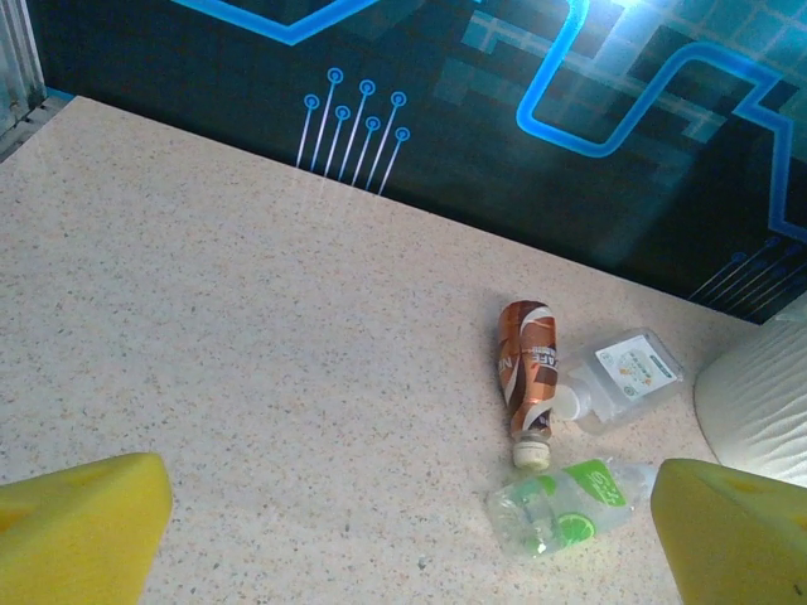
The sideways correction needed to align the end effector with the gold-and-red-labelled bottle is 4.5in to the right.
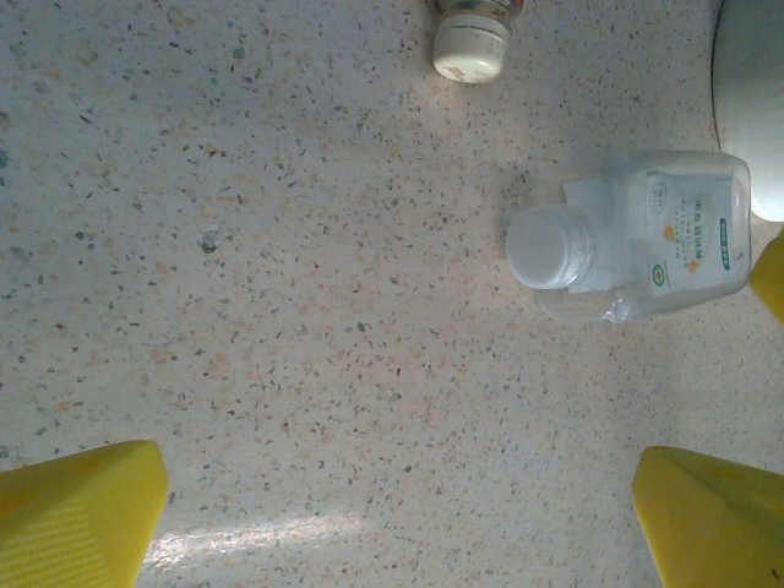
The sideways correction needed to align the end effector with the label seen at column 690, row 207 is 6.1in to the right.
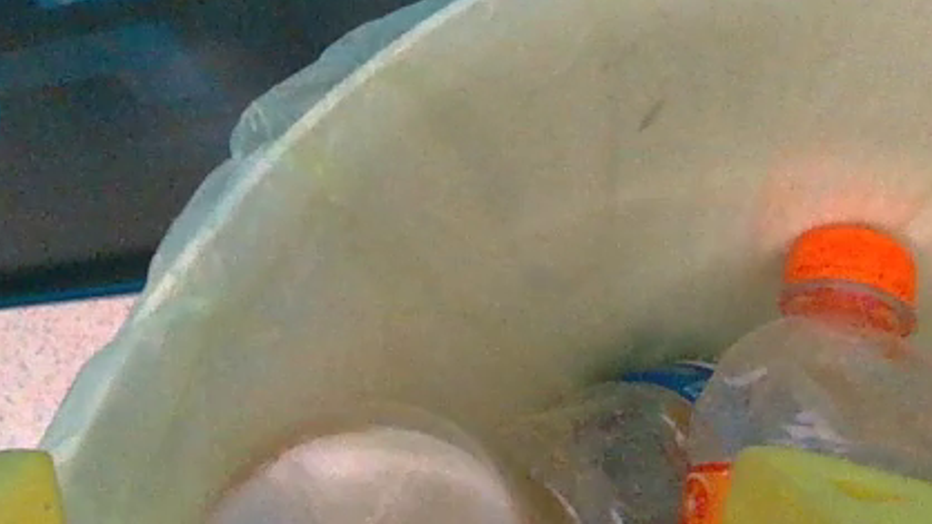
The sideways correction needed to align the end effector with the bin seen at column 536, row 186 is 1.3in to the right.
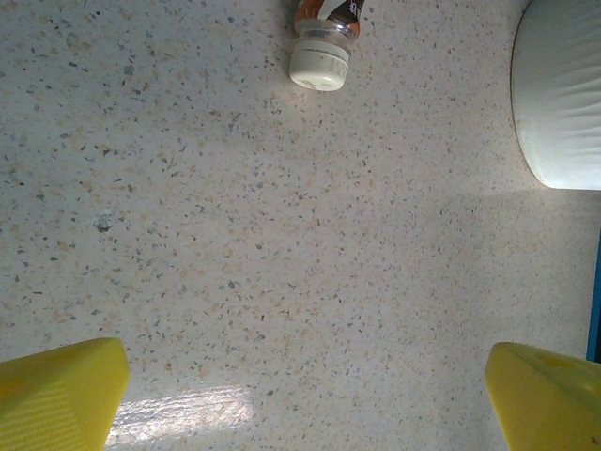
The sideways correction needed to align the end effector with the brown-and-orange Nescafe bottle is 0.4in to the right.
